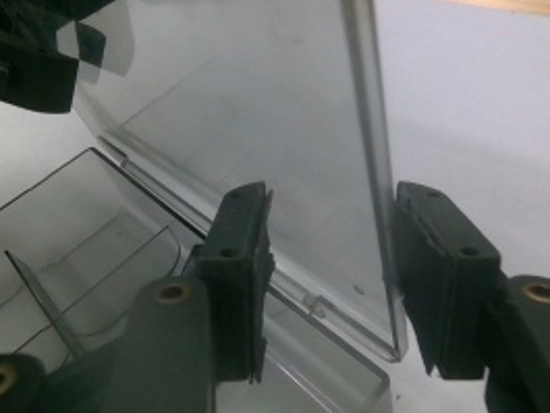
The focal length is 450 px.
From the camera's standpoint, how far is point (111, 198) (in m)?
0.243

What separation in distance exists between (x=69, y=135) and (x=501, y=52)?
0.293 metres

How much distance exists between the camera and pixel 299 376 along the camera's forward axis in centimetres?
16.8

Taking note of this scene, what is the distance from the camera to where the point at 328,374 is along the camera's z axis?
0.165 metres

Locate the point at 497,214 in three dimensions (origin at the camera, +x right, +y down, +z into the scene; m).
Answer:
(0.096, 0.004, 0.192)

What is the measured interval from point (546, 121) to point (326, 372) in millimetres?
166

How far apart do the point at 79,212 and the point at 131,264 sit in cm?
4.0

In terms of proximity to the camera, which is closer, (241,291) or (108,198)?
(241,291)

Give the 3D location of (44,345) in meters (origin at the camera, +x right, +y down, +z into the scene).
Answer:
(-0.103, 0.062, 0.206)

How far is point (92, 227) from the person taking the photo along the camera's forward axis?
245mm

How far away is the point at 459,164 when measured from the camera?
216mm

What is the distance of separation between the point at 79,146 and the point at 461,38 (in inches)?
10.45

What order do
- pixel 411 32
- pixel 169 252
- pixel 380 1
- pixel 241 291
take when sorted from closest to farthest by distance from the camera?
pixel 241 291 < pixel 169 252 < pixel 411 32 < pixel 380 1

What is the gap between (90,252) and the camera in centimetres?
23.8

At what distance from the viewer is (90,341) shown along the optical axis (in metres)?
0.202

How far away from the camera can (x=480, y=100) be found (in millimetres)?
241

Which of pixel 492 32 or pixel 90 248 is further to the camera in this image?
pixel 492 32
